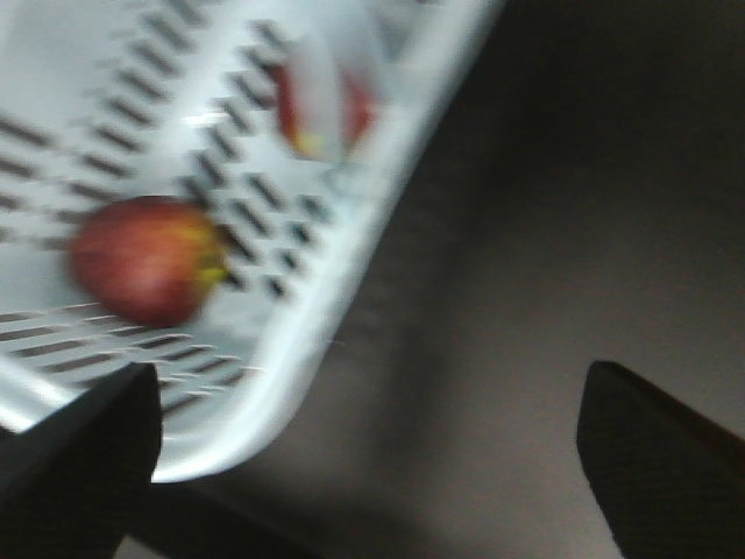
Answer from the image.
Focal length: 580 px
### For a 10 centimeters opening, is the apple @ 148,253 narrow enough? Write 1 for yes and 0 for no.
1

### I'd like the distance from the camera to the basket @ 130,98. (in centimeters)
29.9 centimeters.

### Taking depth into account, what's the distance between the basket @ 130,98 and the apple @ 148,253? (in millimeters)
80 millimeters.

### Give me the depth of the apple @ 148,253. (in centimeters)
29.9 centimeters.

